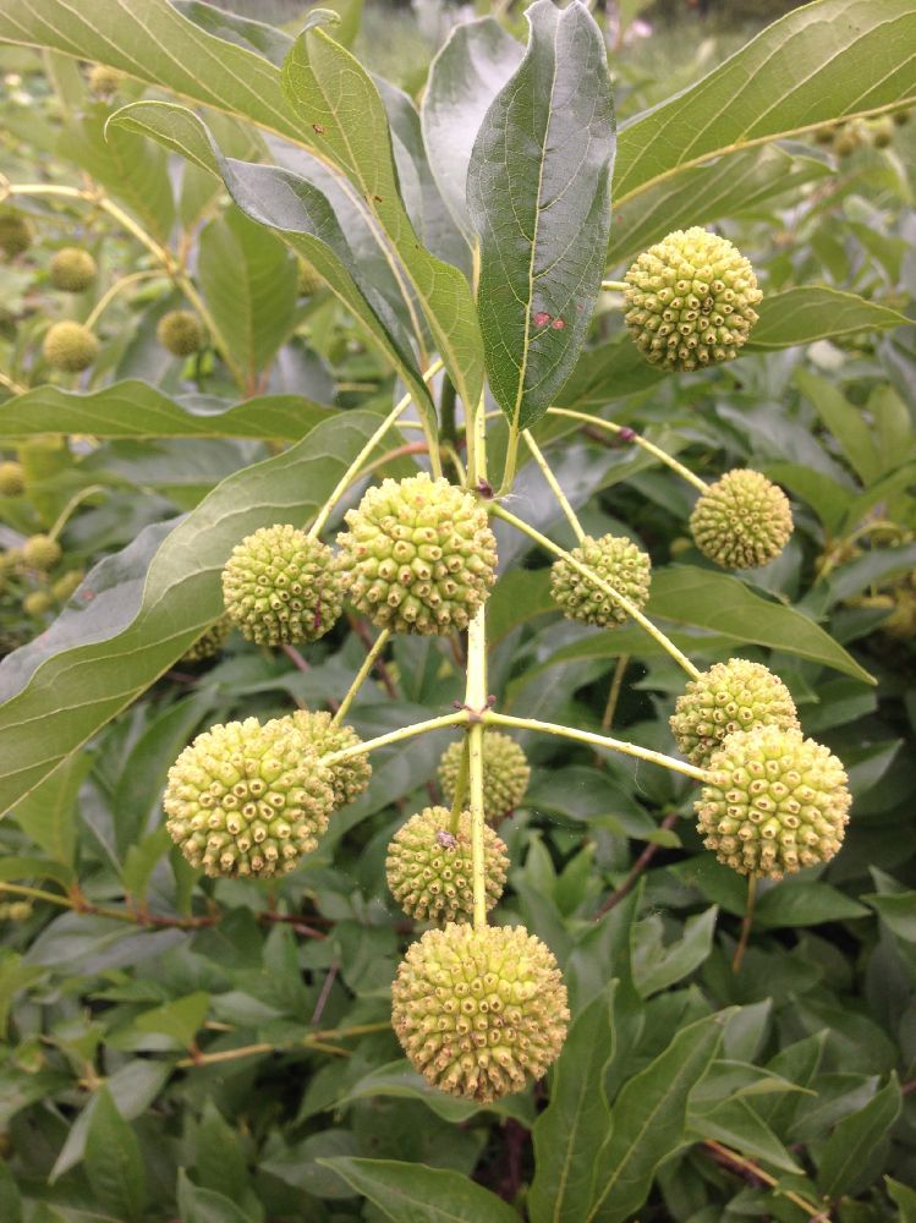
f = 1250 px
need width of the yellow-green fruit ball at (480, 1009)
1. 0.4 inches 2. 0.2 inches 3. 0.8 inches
3
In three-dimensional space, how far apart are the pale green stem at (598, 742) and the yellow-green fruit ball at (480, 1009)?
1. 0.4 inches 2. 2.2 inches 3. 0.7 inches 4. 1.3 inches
4
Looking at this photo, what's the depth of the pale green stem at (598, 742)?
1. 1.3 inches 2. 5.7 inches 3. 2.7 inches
2
